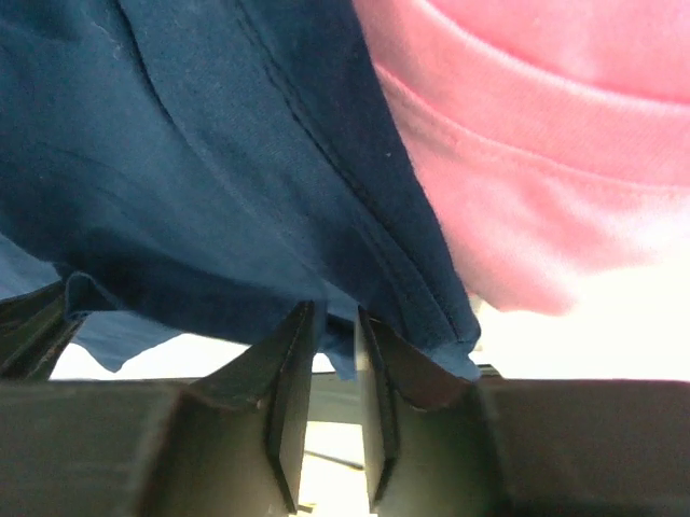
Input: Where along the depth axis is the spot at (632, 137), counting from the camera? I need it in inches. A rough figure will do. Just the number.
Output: 3
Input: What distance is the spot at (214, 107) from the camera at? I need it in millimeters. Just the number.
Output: 82
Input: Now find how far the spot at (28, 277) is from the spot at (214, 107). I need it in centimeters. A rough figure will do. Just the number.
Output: 29
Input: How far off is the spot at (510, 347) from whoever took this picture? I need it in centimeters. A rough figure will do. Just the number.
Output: 15
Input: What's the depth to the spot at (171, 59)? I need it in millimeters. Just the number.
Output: 78
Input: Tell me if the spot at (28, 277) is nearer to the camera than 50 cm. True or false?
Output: True
